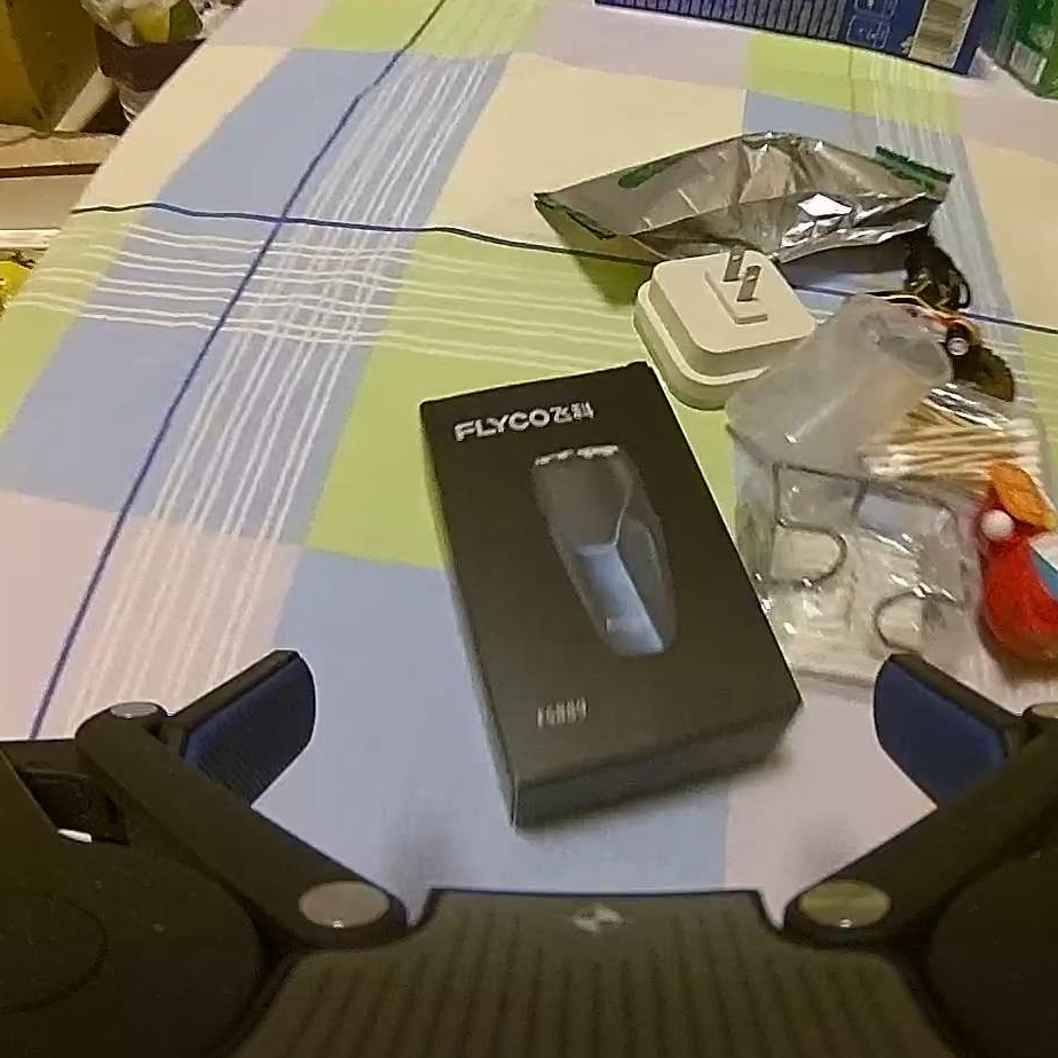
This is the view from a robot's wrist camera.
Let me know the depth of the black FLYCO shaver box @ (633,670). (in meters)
approx. 0.218 m
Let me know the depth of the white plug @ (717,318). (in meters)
approx. 0.330 m
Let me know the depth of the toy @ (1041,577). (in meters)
approx. 0.252 m
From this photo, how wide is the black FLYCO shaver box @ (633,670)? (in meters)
approx. 0.078 m
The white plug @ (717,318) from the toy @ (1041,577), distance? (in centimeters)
approx. 15.6 cm
